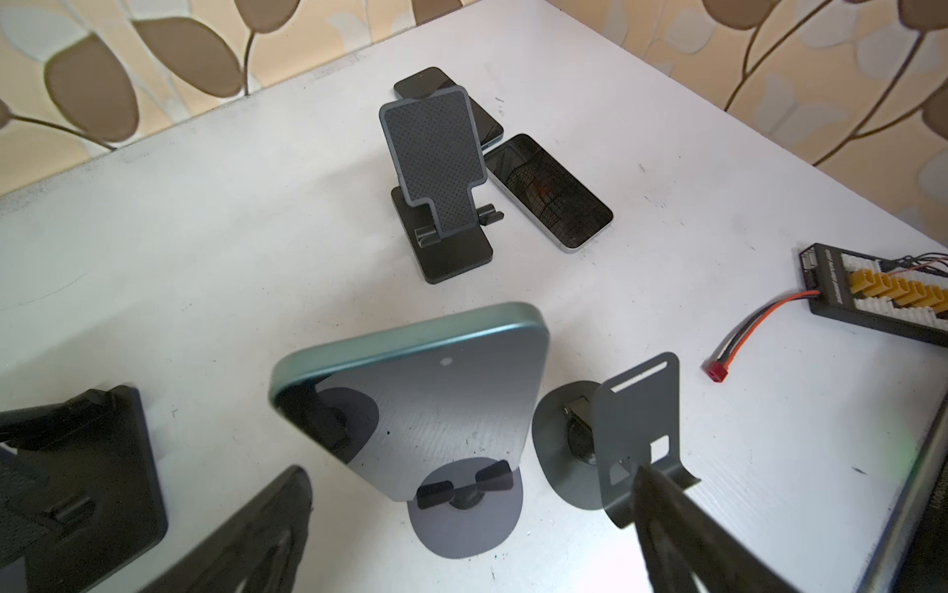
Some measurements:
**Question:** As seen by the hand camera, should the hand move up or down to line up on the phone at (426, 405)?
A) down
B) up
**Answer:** B)

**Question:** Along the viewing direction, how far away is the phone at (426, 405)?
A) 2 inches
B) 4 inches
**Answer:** B)

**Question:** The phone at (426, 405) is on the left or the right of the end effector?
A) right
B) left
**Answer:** B)

